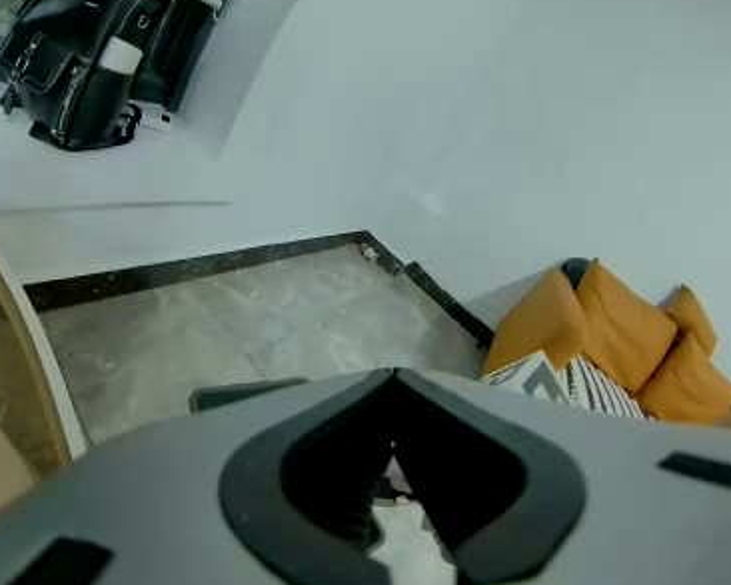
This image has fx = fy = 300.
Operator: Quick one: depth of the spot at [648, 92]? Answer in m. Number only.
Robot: 0.745
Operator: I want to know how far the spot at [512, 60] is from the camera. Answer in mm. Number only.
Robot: 958
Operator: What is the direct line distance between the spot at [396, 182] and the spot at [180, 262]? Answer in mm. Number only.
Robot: 959
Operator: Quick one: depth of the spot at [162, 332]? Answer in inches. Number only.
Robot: 26.7
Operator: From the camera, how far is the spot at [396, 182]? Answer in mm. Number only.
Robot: 1312
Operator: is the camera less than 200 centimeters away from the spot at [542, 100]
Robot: Yes
